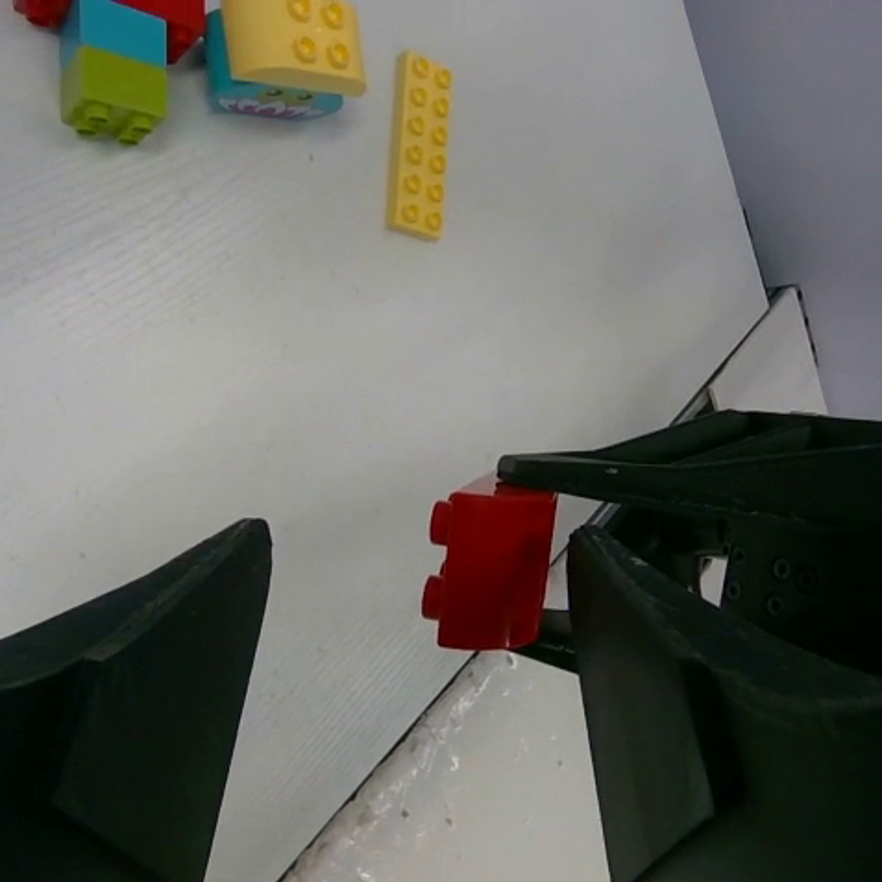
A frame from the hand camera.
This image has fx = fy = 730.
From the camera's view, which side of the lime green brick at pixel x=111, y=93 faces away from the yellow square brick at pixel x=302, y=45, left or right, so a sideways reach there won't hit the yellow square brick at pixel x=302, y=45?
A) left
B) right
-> A) left
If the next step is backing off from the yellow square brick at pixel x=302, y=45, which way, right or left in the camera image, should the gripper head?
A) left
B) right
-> B) right
